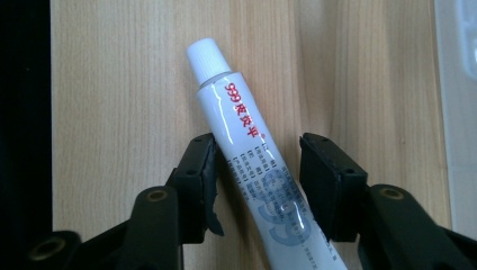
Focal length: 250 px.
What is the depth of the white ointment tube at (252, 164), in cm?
9.8
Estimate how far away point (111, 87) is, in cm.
11.1
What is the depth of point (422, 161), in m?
0.111
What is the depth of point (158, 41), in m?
0.112
